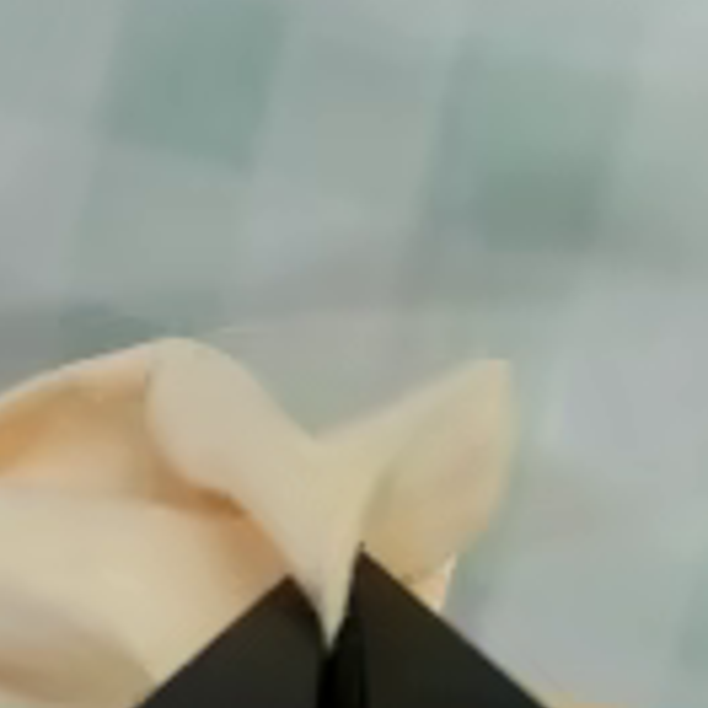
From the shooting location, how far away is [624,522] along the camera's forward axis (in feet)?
0.88

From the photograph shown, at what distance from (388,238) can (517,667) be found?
101 millimetres

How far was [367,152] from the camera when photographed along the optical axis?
0.894ft

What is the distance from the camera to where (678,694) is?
10.67 inches

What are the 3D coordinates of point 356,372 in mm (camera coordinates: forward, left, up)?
(282, -1, -4)

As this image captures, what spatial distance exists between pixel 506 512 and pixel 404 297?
0.05 m

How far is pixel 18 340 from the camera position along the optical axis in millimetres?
304

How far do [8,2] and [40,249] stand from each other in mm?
59

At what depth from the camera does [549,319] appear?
268mm

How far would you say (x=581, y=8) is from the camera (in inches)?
10.09

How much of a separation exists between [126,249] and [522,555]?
4.60 inches

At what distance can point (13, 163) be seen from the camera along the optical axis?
0.972 ft

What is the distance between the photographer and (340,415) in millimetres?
282

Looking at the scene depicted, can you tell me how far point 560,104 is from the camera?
0.26 meters

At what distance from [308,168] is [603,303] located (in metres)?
0.07

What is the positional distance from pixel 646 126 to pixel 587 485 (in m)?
0.08

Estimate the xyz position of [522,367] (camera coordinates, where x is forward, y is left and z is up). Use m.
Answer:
(0.271, -0.037, -0.003)

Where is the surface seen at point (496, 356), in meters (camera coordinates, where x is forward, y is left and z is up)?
(0.272, -0.031, -0.001)
